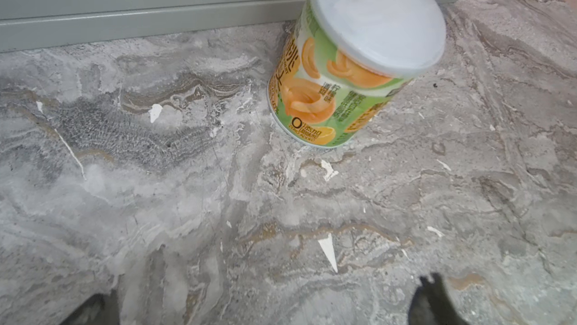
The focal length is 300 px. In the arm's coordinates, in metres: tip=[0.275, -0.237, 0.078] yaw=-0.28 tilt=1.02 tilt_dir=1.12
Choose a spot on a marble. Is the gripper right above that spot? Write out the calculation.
Marble: at (20, 197)
Where the gripper would land: (220, 316)
Error right in the picture ≈ -0.102 m
Error up in the picture ≈ 0.049 m
Picture right, in the arm's axes = (cos(yaw), sin(yaw)) = (cos(-0.28), sin(-0.28)) = (0.961, -0.276)
Picture up, in the arm's axes = (-sin(yaw), cos(yaw)) = (0.276, 0.961)
Move = error right × picture right + error up × picture up = -0.102 × (0.961, -0.276) + 0.049 × (0.276, 0.961) = (-0.084, 0.075) m
Target = tip + move = (0.275, -0.237) + (-0.084, 0.075) = (0.191, -0.162) m
Length of the move = √((-0.084)² + 0.075²) = 0.113 m
Lined up (within 0.02 m)? 0.113 ≥ 0.02, so no
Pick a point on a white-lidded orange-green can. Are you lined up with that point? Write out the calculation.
White-lidded orange-green can: at (367, 36)
Where the gripper would land: (220, 316)
Error right in the picture ≈ 0.049 m
Error up in the picture ≈ 0.102 m
Picture right, in the arm's axes = (cos(yaw), sin(yaw)) = (cos(-0.28), sin(-0.28)) = (0.961, -0.276)
Picture up, in the arm's axes = (-sin(yaw), cos(yaw)) = (0.276, 0.961)
Move = error right × picture right + error up × picture up = 0.049 × (0.961, -0.276) + 0.102 × (0.276, 0.961) = (0.075, 0.084) m
Target = tip + move = (0.275, -0.237) + (0.075, 0.084) = (0.350, -0.153) m
Length of the move = √(0.075² + 0.084²) = 0.113 m
Lined up (within 0.02 m)? 0.113 ≥ 0.02, so no
